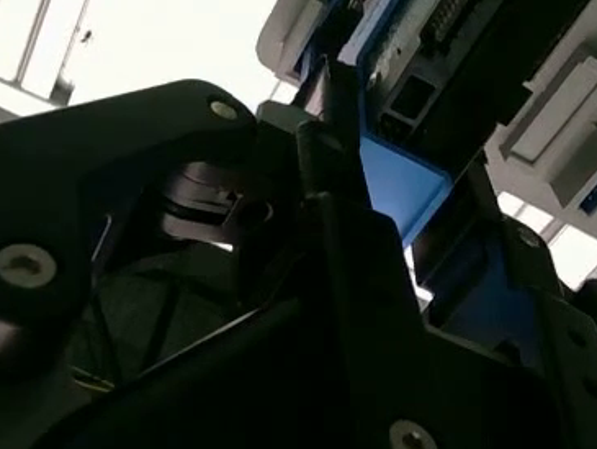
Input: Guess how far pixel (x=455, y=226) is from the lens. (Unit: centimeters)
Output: 13.2 cm
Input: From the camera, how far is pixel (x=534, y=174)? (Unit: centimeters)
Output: 29.1 cm
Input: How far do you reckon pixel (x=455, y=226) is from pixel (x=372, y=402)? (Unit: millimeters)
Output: 72 mm
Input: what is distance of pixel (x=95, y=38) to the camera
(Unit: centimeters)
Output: 28.1 cm
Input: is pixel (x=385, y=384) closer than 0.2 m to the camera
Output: yes
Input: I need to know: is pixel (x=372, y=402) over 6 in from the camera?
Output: no
